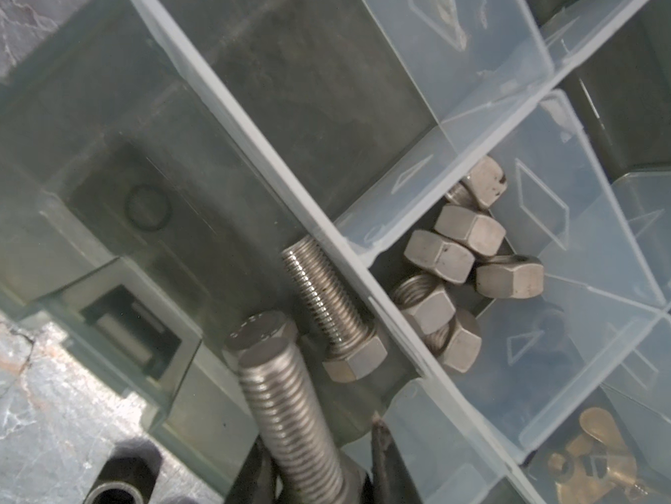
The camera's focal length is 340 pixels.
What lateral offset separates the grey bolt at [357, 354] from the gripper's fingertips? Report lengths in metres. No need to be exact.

0.01m right

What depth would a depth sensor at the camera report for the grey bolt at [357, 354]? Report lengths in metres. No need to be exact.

0.12m

